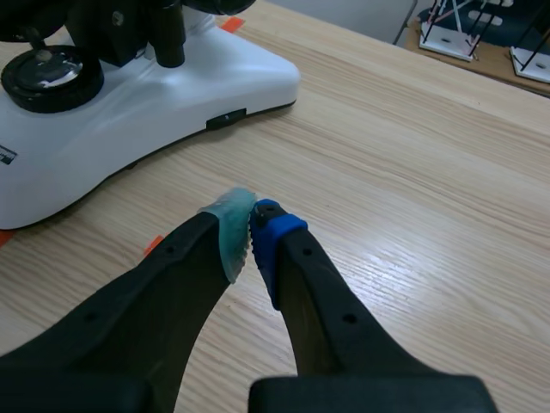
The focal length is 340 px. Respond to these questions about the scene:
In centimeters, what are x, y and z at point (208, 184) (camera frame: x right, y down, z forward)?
(-6.5, -1.8, 30.2)

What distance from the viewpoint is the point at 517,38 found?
1.006 m

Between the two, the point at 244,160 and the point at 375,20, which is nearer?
the point at 244,160

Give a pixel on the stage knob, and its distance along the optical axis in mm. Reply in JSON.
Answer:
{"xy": [170, 38], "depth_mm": 234}

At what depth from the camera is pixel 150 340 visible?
7.4cm

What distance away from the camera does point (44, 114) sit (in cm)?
23.2

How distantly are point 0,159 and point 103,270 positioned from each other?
0.103 metres

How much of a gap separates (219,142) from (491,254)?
0.881 feet

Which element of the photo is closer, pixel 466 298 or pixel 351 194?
pixel 466 298

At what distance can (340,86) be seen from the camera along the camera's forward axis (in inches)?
15.50

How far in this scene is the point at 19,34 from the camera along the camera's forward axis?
0.200 meters

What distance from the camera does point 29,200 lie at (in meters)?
0.238

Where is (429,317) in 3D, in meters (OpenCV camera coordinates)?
(0.114, 0.086, 0.257)

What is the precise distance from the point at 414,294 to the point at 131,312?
0.804 feet

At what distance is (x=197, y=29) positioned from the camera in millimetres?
314

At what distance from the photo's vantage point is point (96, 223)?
270 mm

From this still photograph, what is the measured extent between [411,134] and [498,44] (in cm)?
94.7
